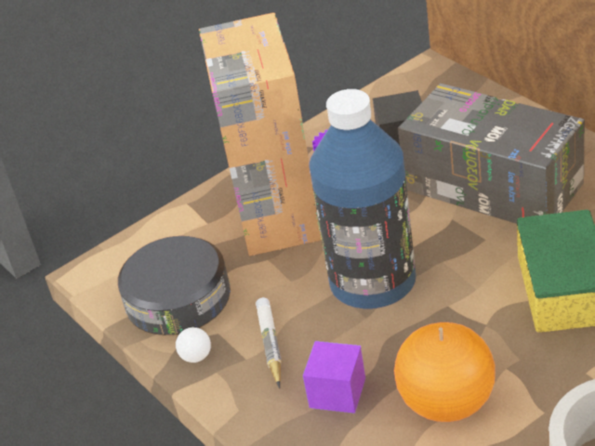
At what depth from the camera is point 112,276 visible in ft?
3.31

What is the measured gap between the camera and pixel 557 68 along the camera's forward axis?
1.06m

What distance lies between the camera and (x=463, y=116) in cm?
99.8

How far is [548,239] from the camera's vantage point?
909mm

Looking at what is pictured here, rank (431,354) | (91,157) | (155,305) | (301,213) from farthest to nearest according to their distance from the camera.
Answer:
(91,157), (301,213), (155,305), (431,354)

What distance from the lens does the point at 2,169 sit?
205.0cm

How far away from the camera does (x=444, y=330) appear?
824 mm

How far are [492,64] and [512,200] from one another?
206 millimetres

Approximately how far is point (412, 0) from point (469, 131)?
1.79 m

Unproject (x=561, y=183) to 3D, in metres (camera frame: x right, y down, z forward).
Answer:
(0.209, -0.031, 0.969)

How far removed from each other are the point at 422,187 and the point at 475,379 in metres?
0.26

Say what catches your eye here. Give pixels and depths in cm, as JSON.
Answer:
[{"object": "block", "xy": [335, 376], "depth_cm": 84.4}]

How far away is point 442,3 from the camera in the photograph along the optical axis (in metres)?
1.15

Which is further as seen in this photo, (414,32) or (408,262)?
(414,32)

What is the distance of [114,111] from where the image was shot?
254.7 cm

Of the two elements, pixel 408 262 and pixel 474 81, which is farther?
pixel 474 81

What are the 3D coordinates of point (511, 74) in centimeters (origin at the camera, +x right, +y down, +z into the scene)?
(19.6, -13.5, 111.8)

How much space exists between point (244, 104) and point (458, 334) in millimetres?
238
